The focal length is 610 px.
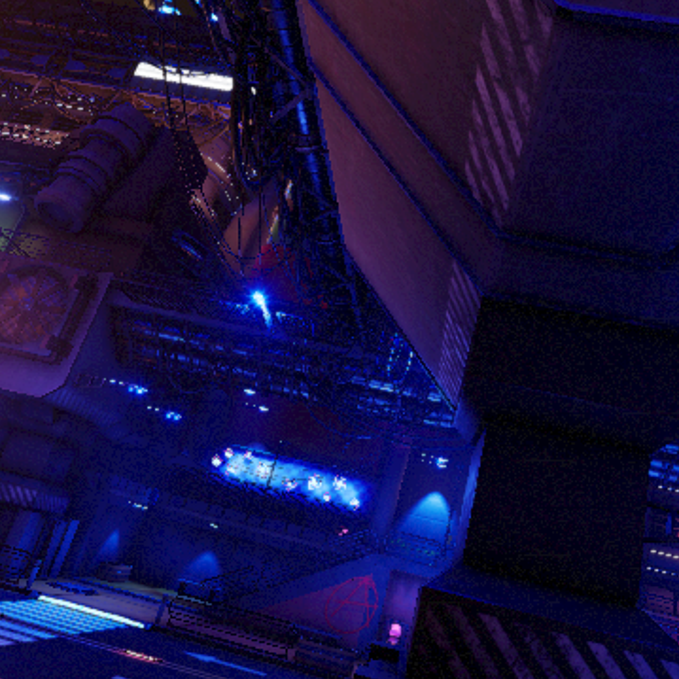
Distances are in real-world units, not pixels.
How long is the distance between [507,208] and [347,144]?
483 centimetres

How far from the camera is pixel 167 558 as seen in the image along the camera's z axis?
1444 inches

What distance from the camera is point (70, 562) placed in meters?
31.1

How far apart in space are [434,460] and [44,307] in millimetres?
32712

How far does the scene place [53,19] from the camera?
207 feet

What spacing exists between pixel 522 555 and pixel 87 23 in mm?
69889

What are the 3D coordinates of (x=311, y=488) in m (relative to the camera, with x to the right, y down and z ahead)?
(-1.90, 10.74, 43.57)

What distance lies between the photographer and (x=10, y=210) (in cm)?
3595

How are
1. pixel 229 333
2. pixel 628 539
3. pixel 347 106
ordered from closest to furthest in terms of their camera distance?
pixel 628 539 < pixel 347 106 < pixel 229 333

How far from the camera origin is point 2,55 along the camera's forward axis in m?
61.8

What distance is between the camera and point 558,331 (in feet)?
25.6

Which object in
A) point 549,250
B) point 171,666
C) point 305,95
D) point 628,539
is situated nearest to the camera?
point 549,250

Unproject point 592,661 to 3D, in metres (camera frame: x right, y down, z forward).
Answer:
(2.77, 3.51, 6.36)

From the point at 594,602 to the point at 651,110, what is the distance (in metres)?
5.45

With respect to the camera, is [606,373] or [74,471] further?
[74,471]

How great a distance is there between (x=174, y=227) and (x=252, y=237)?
2118 centimetres

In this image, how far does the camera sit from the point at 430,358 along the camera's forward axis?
1288 cm

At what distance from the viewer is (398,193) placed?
9193 millimetres

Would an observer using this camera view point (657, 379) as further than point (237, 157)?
No

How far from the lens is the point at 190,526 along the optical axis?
122 feet

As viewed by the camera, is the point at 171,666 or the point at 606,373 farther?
the point at 171,666

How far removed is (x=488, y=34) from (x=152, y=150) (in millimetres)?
36469

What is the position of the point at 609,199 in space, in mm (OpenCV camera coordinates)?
(2583, -1329, 5586)
